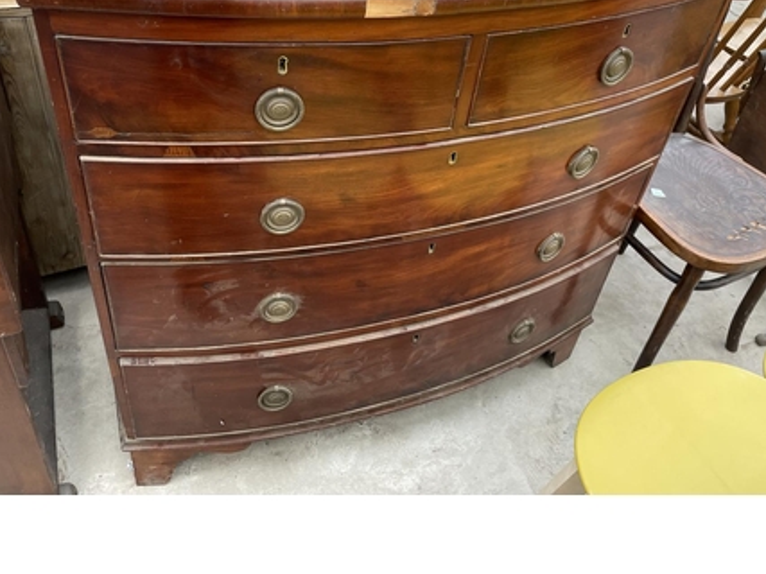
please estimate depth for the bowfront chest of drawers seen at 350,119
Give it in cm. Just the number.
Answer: 134.3
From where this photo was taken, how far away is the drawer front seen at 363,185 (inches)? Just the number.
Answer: 56.1
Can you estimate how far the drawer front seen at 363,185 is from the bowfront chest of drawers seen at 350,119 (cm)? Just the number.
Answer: 12.8
